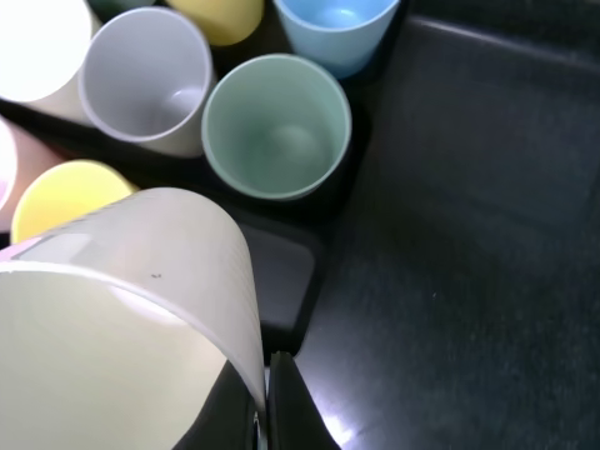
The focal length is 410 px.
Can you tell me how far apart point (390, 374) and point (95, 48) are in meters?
0.286

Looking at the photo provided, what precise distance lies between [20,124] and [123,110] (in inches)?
4.92

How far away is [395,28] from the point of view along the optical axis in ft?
0.987

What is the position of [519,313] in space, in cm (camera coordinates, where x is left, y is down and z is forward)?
(-14.8, 6.0, 28.9)

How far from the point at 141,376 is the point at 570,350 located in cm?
28.0

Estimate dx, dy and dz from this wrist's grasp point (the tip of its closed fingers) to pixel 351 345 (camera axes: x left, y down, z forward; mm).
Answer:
(-45, 56, 198)

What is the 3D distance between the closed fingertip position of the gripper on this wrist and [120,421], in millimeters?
60

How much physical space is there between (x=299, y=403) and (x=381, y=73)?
0.277 m

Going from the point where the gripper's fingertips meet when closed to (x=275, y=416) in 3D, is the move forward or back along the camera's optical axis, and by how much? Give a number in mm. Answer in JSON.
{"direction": "back", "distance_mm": 31}

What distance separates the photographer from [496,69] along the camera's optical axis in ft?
0.977

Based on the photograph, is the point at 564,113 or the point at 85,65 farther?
the point at 564,113

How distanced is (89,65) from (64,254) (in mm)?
207

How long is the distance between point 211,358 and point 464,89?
25.6 centimetres

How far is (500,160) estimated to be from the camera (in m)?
0.295

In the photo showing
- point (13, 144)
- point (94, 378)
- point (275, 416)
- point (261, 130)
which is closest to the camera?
point (275, 416)

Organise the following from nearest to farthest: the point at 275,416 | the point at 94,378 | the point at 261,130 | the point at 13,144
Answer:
the point at 275,416
the point at 94,378
the point at 13,144
the point at 261,130

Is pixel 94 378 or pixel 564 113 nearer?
pixel 94 378

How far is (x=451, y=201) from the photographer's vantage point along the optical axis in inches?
11.62

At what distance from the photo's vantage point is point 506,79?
11.70 inches

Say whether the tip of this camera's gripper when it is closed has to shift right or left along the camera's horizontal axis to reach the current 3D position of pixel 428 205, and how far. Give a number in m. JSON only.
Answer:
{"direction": "right", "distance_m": 0.098}

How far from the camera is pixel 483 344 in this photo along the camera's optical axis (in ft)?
0.949

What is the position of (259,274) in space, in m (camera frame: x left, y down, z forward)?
(0.030, 0.036, 0.298)

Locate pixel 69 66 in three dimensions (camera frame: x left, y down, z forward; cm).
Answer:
(14.6, -10.0, 24.5)

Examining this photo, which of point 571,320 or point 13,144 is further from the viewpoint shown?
point 571,320

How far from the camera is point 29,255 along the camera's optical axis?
0.228 ft

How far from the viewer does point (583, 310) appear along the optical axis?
288 mm

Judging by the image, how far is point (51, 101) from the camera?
259mm
